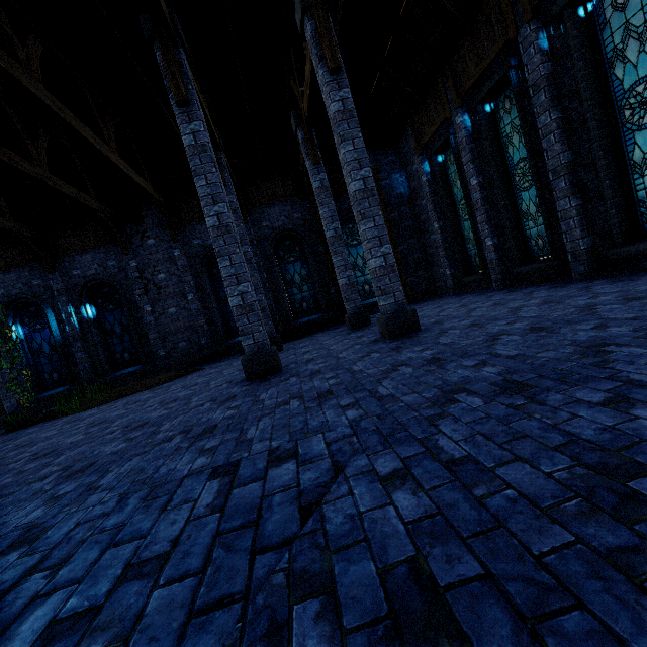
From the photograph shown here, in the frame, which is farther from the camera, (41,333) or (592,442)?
(41,333)

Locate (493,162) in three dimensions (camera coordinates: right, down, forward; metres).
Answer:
(4.96, -4.69, 9.41)

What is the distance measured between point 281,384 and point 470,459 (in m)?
3.86

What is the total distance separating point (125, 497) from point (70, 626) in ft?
4.23

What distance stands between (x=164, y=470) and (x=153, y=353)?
39.7 ft

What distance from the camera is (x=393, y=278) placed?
6812mm

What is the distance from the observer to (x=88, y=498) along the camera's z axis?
2910 mm

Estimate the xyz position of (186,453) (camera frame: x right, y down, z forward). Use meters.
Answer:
(-1.43, 1.36, 3.38)

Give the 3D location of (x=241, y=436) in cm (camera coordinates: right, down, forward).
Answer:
(-87, 120, 343)

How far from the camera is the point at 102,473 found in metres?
3.49

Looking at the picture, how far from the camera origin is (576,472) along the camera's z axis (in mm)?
1559

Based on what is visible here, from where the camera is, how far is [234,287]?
6.48m

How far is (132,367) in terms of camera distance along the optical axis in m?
14.0

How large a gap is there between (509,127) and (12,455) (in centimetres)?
1362

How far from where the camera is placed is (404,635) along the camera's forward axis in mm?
1057

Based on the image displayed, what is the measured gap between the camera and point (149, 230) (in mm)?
13578

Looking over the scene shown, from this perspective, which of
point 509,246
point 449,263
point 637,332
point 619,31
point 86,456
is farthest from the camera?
point 449,263

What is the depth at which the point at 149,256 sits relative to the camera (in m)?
13.6

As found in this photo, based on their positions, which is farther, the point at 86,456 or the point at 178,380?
the point at 178,380

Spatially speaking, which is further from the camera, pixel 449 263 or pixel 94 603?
pixel 449 263

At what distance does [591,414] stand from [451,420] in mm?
843

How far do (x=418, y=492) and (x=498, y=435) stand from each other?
28.5 inches

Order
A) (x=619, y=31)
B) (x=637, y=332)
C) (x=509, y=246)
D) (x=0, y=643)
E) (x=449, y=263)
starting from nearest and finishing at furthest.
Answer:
(x=0, y=643), (x=637, y=332), (x=619, y=31), (x=509, y=246), (x=449, y=263)
